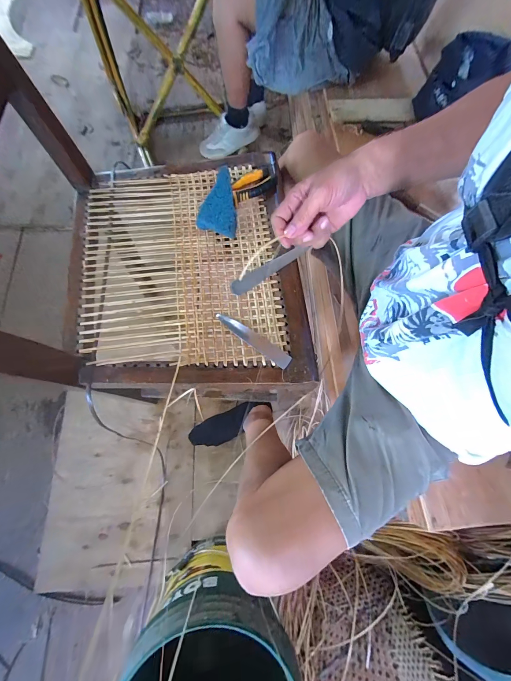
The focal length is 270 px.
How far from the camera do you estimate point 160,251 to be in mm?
488

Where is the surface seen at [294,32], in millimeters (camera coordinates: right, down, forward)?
(106, -848, 745)

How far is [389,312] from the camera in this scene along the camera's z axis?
378mm

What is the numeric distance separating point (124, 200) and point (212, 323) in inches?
12.45

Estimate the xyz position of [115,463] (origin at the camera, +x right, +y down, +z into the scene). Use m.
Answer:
(-0.403, 0.352, 0.776)

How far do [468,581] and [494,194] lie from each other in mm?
701

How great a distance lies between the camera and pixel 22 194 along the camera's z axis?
107.8cm

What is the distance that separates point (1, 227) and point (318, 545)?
1380mm

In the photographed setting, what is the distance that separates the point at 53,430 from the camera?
2.643 feet

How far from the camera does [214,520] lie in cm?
73.4

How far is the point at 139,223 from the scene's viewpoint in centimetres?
50.8

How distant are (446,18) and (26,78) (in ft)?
3.933

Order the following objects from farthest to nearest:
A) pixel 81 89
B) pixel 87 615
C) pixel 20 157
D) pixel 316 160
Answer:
1. pixel 81 89
2. pixel 20 157
3. pixel 87 615
4. pixel 316 160

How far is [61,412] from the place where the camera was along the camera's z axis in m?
0.821

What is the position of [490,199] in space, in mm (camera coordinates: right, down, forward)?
(169, -102, 195)

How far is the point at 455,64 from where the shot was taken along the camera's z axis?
0.721m

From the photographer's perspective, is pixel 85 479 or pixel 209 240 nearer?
pixel 209 240

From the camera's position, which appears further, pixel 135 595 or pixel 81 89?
pixel 81 89

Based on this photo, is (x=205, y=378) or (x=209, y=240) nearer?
(x=205, y=378)

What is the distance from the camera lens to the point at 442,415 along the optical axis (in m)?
0.450

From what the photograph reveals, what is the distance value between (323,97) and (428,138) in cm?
73.8

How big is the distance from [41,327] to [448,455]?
3.781 ft

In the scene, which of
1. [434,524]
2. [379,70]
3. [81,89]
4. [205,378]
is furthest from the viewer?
[81,89]
